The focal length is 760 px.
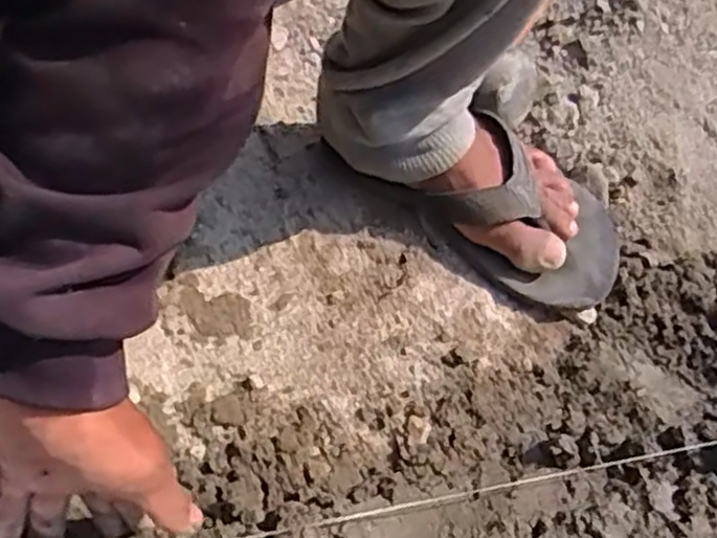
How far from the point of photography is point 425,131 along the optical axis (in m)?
0.501

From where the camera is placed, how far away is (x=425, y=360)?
0.503 metres

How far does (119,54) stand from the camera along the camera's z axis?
11.69 inches

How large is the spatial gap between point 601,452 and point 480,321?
12.2 cm

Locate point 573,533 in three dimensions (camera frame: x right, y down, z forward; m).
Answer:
(0.121, 0.149, 0.404)

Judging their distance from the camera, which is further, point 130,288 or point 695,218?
point 695,218

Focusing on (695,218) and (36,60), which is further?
(695,218)

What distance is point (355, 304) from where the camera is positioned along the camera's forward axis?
0.537m

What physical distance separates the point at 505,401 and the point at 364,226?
16.9 centimetres

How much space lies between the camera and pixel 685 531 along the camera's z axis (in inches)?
15.73

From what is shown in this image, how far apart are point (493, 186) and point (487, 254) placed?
5.0 cm

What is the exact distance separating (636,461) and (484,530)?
10.5cm

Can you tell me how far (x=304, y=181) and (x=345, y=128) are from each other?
0.307 ft

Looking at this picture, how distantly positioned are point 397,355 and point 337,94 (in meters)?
0.174

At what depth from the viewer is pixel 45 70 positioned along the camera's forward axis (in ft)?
0.984

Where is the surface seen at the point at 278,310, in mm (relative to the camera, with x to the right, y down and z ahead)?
(-52, 31, 544)

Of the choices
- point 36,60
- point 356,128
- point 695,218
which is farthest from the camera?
point 695,218

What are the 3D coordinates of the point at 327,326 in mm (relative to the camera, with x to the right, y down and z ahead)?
(-19, 41, 529)

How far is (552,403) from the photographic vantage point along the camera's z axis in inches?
18.97

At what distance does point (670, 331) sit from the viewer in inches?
20.01

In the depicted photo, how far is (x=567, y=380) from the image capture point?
19.33 inches

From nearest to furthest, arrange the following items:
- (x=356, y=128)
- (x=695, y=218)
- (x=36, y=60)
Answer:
(x=36, y=60), (x=356, y=128), (x=695, y=218)
